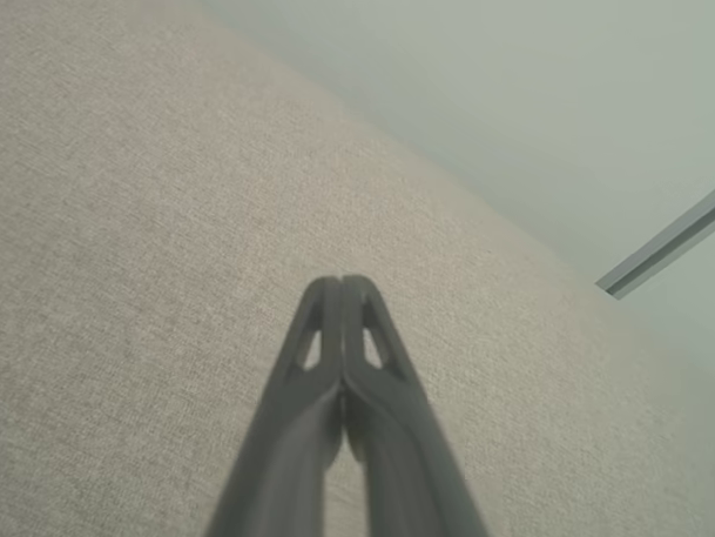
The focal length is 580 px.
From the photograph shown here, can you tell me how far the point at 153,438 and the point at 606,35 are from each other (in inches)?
30.39

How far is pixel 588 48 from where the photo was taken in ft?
2.483

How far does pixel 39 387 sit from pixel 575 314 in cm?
41.5

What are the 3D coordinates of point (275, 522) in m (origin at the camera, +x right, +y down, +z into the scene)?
(-0.009, 0.027, 0.062)

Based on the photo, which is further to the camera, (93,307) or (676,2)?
(676,2)

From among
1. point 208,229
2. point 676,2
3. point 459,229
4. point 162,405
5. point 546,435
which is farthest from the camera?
point 676,2

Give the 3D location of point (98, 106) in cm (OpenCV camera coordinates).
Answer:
(-12.9, -8.1, 28.0)

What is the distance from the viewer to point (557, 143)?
83.7 centimetres

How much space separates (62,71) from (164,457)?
0.666 feet

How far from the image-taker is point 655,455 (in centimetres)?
39.6

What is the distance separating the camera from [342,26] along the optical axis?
75.7 cm

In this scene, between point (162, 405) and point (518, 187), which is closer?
point (162, 405)

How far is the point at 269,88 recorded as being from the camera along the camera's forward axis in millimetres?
416

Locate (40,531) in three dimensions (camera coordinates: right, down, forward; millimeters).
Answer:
(-91, 76, 164)

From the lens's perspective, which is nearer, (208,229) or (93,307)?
(93,307)

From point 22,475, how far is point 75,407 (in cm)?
2.6

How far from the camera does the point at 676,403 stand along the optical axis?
19.09 inches

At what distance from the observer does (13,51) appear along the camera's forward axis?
0.270 metres

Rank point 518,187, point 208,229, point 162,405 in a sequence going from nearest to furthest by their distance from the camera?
point 162,405
point 208,229
point 518,187

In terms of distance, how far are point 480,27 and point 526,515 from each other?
0.645 meters

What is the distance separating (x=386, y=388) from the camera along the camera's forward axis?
78 millimetres

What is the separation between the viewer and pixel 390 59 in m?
0.778

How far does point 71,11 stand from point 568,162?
714mm
